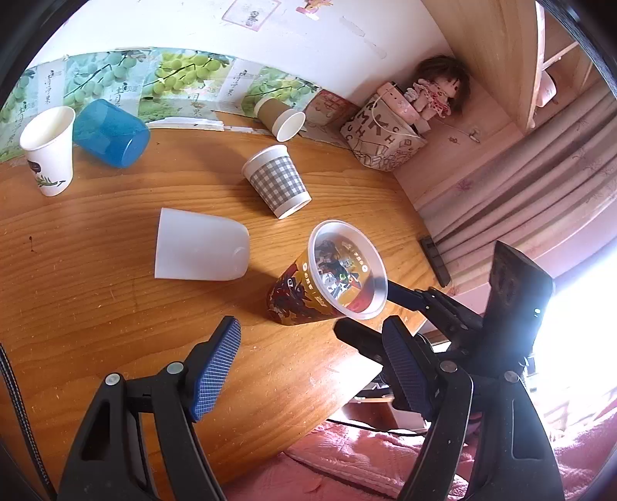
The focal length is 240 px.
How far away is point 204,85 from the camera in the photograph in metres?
0.317

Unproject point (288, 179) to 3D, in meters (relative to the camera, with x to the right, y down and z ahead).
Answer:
(-0.026, -0.099, 0.290)

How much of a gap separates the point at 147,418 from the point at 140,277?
136 millimetres

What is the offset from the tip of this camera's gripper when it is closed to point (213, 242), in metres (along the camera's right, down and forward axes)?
(-0.084, -0.049, 0.068)

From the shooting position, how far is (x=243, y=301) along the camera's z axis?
0.248 metres

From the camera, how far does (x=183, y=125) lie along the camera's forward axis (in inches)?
11.66

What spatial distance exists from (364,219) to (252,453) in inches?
17.21

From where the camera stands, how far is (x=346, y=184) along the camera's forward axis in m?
0.491

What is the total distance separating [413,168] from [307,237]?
52.1cm

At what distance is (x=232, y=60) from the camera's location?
11.55 inches

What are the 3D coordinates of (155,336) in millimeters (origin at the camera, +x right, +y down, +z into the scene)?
(-141, 73, 177)

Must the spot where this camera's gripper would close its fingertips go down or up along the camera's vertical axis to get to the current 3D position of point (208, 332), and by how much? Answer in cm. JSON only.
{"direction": "down", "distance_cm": 3.9}

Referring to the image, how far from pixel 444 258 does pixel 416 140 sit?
1.245 ft

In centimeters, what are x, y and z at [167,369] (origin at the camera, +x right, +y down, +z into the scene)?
(-5.4, 4.2, 7.2)

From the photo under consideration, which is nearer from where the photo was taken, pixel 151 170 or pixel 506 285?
pixel 506 285

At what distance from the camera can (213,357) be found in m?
0.083

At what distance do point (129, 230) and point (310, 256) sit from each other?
0.637ft

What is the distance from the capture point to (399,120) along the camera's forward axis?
478 millimetres

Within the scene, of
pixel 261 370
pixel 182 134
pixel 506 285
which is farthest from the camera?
pixel 182 134

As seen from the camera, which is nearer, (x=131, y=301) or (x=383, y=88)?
(x=131, y=301)

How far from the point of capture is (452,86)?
41.5 centimetres

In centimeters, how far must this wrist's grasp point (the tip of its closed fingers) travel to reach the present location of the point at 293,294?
7.3

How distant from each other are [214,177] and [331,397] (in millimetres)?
324

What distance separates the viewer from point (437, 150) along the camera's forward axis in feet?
1.928

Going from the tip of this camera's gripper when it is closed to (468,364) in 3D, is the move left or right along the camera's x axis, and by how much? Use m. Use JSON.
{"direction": "right", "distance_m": 0.116}

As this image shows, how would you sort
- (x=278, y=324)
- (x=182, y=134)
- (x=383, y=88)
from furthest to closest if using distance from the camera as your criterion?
(x=383, y=88) → (x=182, y=134) → (x=278, y=324)

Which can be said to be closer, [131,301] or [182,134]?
[131,301]
